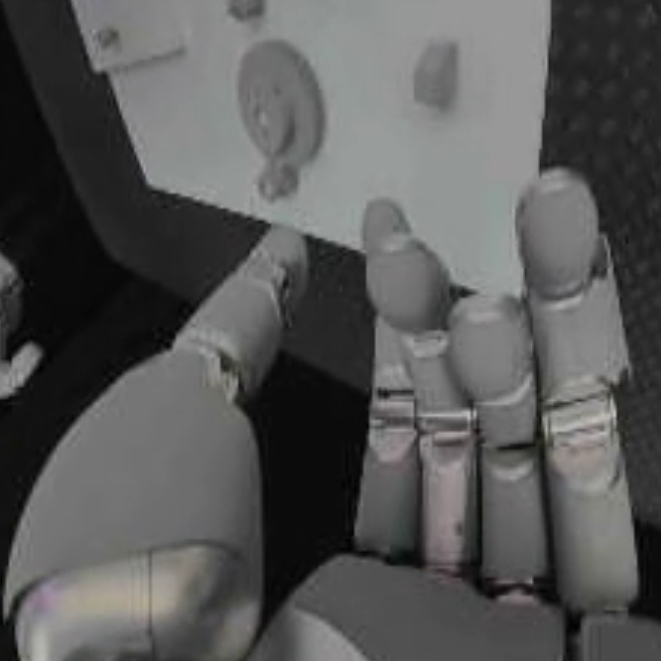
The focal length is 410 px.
distance point <96, 206> and point <531, 49>
I need it in cm. Answer: Roughly 65.2 cm
distance point <641, 334> and point <174, 198>
I need it in cm. Answer: Roughly 41.0 cm
distance point <400, 120> and point <409, 192>
I need it in cm. Answer: Roughly 3.3 cm
From this vantage point, how far off is point <531, 49> in cm? Answer: Roughly 13.5 cm
Report the depth value at point <317, 224>. I need it in cm. Answer: Roughly 27.4 cm
Need to know if point <409, 192> is further from the camera than point <96, 206>. Answer yes or no. Answer: No
Between point <174, 198> and point <641, 334>, which is further from where the shot was taken? Answer: Point <174, 198>
Would you say point <400, 120> lies more than 30 cm from where the camera is? Answer yes or no. Answer: No
